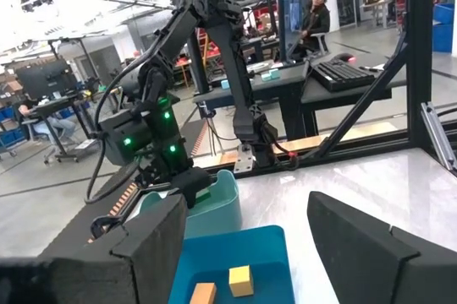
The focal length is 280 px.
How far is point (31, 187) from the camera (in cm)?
381.9
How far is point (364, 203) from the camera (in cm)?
51.7
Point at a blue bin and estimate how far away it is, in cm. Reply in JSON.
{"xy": [253, 247], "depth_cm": 45.0}
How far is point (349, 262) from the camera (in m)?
0.078
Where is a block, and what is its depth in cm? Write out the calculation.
Pixel: (240, 278)
Edge pixels: (230, 283), (252, 279)
Apparent size = sqrt((252 - 230)**2 + (283 - 279)**2) = 22 px
Physical size ~ 3.3 cm
Depth = focal length * physical size / apparent size = 280 * 3.3 / 22 = 42.0 cm
